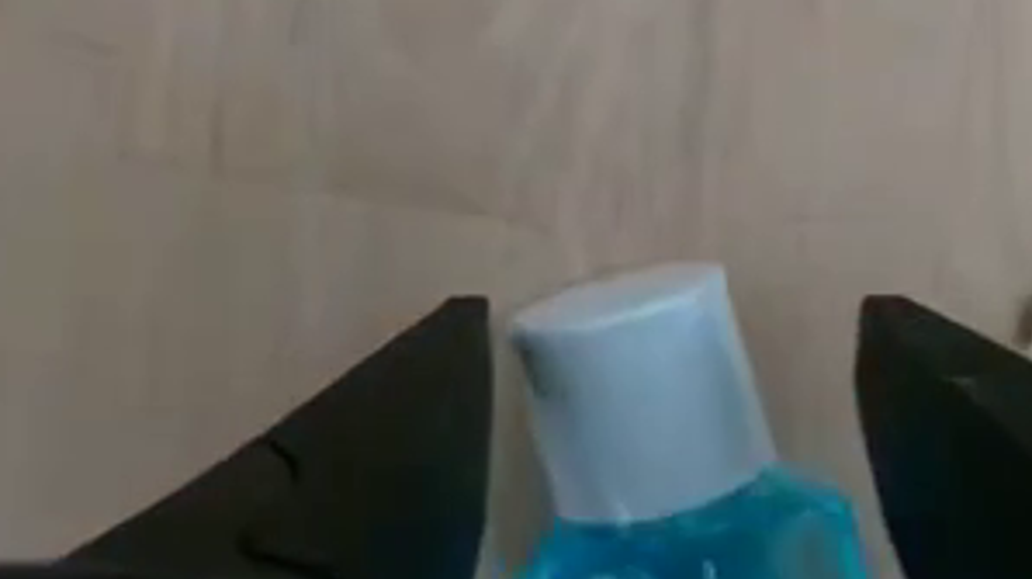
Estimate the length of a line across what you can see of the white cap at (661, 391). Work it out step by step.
Actual span ≈ 2.2 cm
Edges: (535, 423), (750, 369)
Span in the image = √((750 − 535)² + (423 − 369)²) = 222 px
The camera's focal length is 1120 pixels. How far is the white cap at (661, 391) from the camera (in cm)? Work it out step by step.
Depth = focal length × actual span ÷ span in the image = 1120 × 2.2 ÷ 222 = 11.1 cm
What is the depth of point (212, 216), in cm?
11.7
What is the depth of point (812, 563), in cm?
11.1
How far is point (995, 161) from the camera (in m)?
0.133
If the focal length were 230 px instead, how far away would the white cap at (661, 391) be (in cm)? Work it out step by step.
Depth = focal length × actual span ÷ span in the image = 230 × 2.2 ÷ 222 = 2.3 cm
